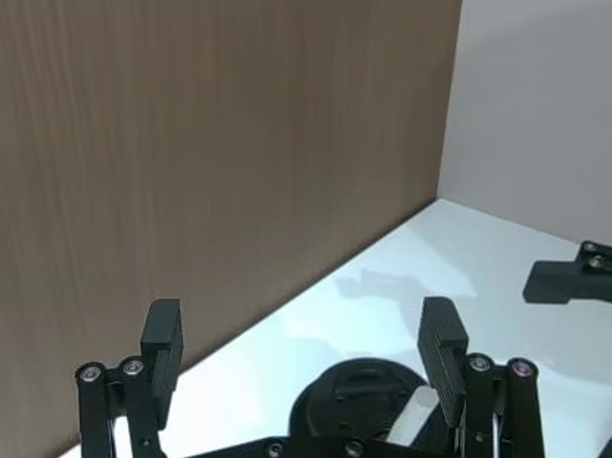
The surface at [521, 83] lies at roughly 0.630m from the camera.
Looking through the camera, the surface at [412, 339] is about 0.502m away.
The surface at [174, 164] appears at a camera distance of 0.390m.
